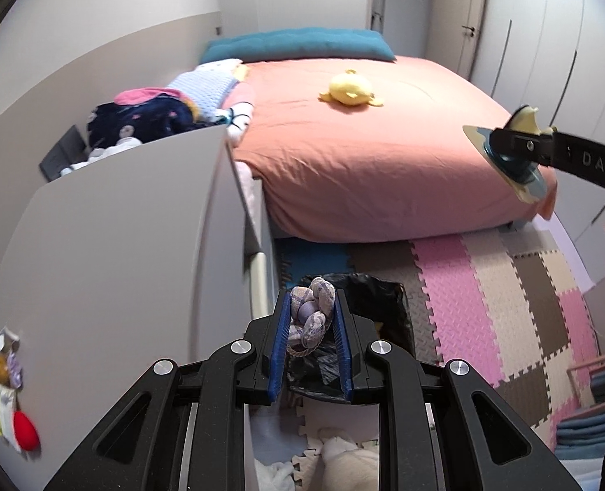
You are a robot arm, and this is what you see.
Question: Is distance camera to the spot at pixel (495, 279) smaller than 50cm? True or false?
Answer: False.

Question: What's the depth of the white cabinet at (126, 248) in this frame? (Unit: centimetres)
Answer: 20.6

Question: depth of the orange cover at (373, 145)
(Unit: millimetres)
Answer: 759

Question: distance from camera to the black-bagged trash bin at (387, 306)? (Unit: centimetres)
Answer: 76.6

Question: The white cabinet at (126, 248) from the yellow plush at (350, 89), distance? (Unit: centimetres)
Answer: 97.6

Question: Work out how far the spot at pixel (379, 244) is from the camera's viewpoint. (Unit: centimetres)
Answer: 106.5

